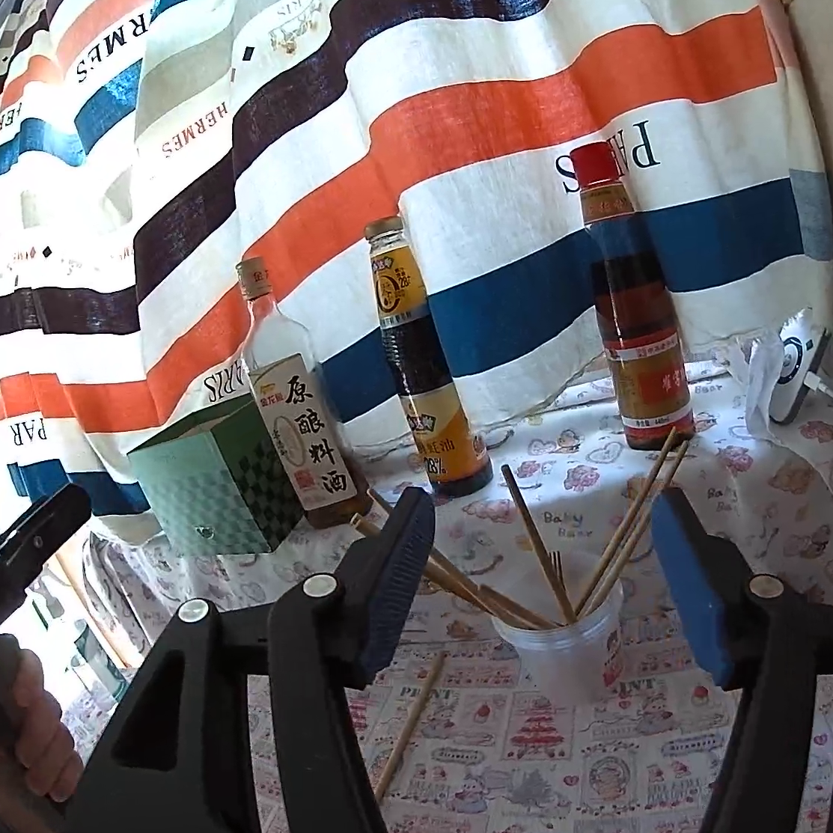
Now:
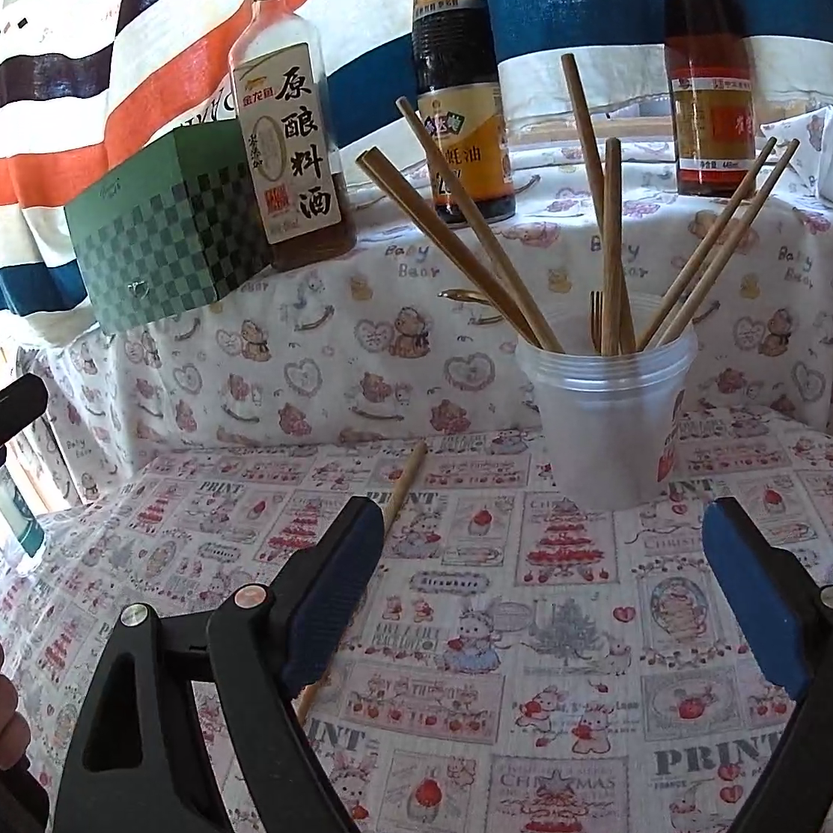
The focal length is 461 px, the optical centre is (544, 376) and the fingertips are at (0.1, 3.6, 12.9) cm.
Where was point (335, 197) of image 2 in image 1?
[349, 476]
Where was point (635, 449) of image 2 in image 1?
[581, 673]
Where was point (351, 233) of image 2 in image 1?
[368, 490]
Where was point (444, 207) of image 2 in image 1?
[436, 483]
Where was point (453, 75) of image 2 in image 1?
[421, 381]
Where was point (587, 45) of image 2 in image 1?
[518, 357]
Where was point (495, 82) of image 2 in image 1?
[454, 389]
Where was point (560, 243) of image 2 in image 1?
[520, 519]
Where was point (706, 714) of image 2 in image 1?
out of view
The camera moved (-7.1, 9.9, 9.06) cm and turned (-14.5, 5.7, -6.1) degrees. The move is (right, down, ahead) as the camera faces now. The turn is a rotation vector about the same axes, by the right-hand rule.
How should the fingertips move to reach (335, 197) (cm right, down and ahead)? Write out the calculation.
In image 1: (349, 476)
Lens distortion: too large to triangulate
Depth by eye ≈ 28.1 cm
Right of the camera ≈ -14.6 cm
Down from the camera ≈ -12.5 cm
From the fingertips = (right, down, depth) - fingertips = (-14.6, -12.5, 28.1) - (0.1, 3.6, 12.9) = (-14.7, -16.1, 15.2) cm
Between the fingers? no
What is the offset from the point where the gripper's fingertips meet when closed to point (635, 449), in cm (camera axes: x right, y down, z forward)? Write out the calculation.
In image 1: (581, 673)
Lens distortion: significant, but it mostly cancels in the depth
Without the rotation = (581, 673) rotated by (14.5, -5.7, 6.1) degrees = (511, 528)
Disparity in x = 511 - 635 = -124 px
Pixels from centre = 511 - 544 = -33 px
Depth = (focal length * move right - pixels from centre * move ahead) / disparity = (461 * (-7.1) - (-33) * 9.06) / (-124) = (-3273.1 - (-298.98)) / (-124) = -2974.12 / (-124) = 24.0 cm
Right of the camera ≈ 4.9 cm
Down from the camera ≈ 3.9 cm
From the fingertips = (right, down, depth) - fingertips = (4.9, 3.9, 24.0) - (0.1, 3.6, 12.9) = (4.8, 0.3, 11.1) cm
Between the fingers? no
